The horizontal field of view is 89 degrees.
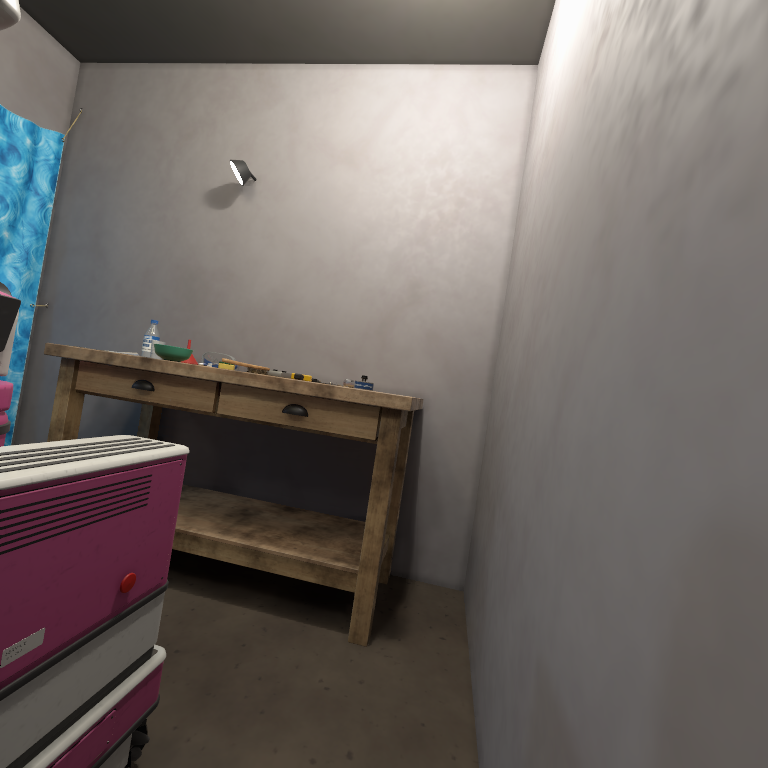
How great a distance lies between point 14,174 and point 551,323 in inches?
109.50

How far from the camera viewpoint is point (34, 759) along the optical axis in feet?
1.93

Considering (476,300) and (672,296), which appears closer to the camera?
(672,296)

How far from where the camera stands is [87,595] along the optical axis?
631 mm

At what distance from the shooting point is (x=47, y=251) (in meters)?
2.33

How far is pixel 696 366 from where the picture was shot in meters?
0.33

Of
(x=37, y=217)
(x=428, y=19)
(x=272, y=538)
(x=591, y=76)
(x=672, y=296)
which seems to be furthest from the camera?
(x=37, y=217)

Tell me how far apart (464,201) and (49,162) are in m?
2.35

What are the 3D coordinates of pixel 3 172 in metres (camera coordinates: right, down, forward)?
(-1.970, -1.095, 2.006)

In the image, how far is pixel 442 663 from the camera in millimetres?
1316

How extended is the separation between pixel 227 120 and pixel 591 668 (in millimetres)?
2746

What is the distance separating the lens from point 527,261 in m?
1.35

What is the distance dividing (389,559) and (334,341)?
1097 millimetres

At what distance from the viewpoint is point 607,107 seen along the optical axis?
0.69m

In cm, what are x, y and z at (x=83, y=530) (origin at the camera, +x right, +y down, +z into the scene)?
(-47.0, 22.9, 60.6)

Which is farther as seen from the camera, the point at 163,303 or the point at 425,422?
the point at 163,303

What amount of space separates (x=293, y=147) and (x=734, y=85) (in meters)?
2.20

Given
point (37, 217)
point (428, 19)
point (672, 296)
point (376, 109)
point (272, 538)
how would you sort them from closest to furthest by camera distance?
point (672, 296)
point (272, 538)
point (428, 19)
point (376, 109)
point (37, 217)

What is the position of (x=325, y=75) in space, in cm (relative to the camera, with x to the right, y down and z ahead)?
(-31.7, -167.1, 209.9)

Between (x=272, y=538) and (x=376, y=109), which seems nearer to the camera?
(x=272, y=538)

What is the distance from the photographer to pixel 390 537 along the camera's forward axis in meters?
1.81

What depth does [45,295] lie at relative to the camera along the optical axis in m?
2.32

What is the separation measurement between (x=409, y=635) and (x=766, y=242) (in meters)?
1.57
